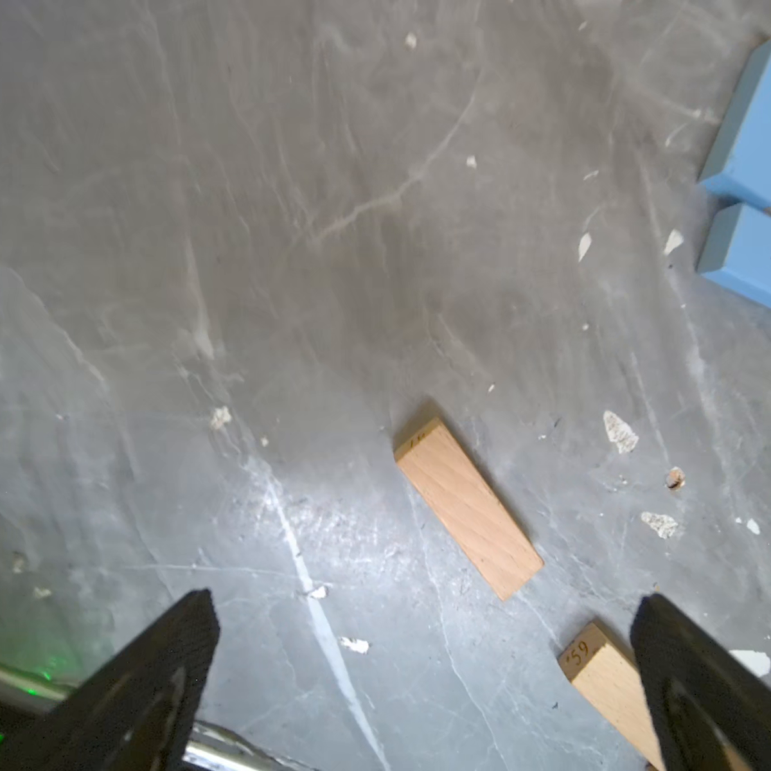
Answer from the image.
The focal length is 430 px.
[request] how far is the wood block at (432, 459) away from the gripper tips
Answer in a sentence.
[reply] The fingertips are 8.2 cm from the wood block at (432, 459).
